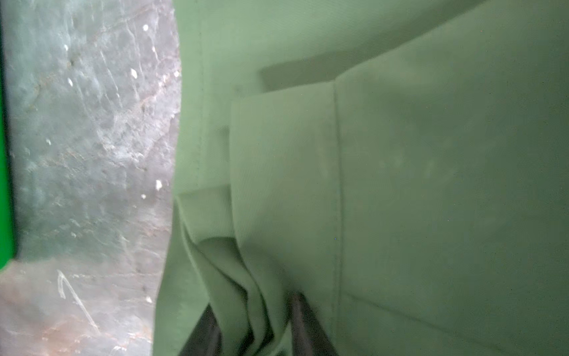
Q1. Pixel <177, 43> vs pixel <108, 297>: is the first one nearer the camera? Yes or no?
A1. yes

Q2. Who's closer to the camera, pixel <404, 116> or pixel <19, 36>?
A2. Should be pixel <404, 116>.

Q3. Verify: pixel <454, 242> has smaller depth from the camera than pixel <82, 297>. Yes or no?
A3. yes

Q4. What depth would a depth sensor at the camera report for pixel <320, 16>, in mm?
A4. Depth: 90 mm.

